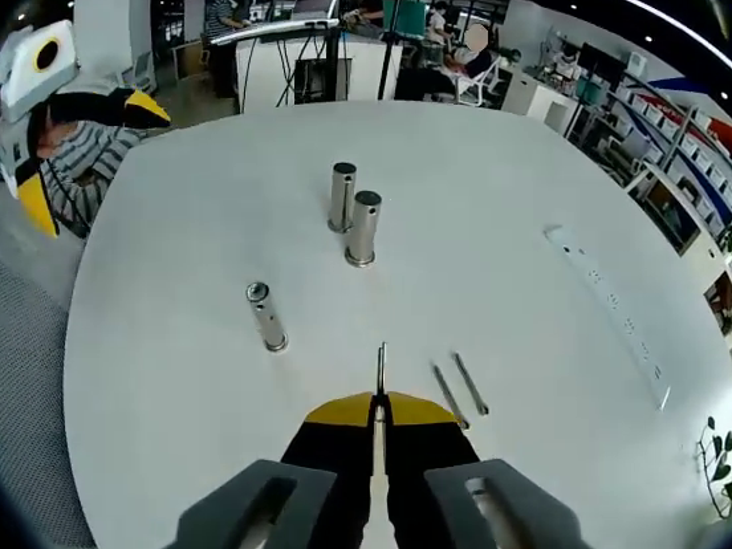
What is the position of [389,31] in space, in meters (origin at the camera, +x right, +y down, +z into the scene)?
(0.143, -1.465, 1.212)

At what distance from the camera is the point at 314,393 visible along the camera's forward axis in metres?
0.172

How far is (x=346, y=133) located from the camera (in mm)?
401

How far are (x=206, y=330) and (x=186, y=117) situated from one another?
2.981 m

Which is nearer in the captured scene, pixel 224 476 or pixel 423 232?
pixel 224 476

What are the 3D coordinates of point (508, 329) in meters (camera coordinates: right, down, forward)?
(0.124, 0.048, 0.219)

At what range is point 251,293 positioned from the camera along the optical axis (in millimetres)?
140

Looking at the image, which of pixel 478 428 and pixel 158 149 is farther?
pixel 158 149

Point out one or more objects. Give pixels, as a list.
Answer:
- cotter pin (381,364)

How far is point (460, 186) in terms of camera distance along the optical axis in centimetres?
34.6

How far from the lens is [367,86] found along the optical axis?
1.675 meters

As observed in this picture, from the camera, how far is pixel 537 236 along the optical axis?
30.6 cm

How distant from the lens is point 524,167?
0.431m

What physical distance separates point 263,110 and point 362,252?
0.414 meters

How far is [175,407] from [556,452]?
0.943 feet

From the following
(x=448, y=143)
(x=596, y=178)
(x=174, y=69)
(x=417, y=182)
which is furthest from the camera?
(x=174, y=69)

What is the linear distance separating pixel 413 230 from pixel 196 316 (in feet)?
0.706

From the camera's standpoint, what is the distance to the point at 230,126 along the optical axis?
0.396 meters
